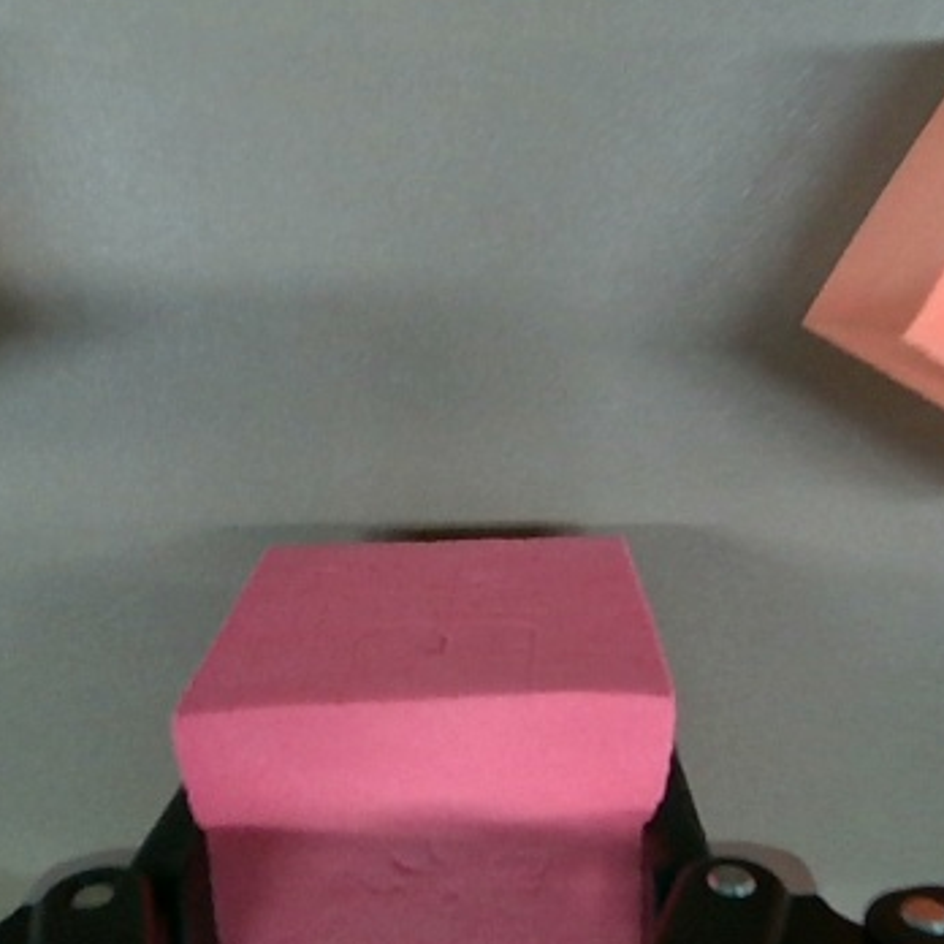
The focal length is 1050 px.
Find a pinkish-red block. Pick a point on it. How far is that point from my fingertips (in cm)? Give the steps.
Where the fingertips would meet: pixel (439, 785), depth ≈ 16.4 cm
Pinkish-red block: pixel (427, 725), depth ≈ 12.2 cm
Forward = object depth - fingertip depth = 12.2 - 16.4 = -4.2 cm
Right of the fingertips ≈ 0.1 cm
Down from the fingertips ≈ -2.2 cm
Total distance = sqrt(forward^2 + right^2 + down^2) = sqrt((-4.2)^2 + 0.1^2 + (-2.2)^2) = 4.7 cm
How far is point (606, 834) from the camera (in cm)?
12.5
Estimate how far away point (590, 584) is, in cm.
15.7
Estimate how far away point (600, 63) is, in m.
0.192
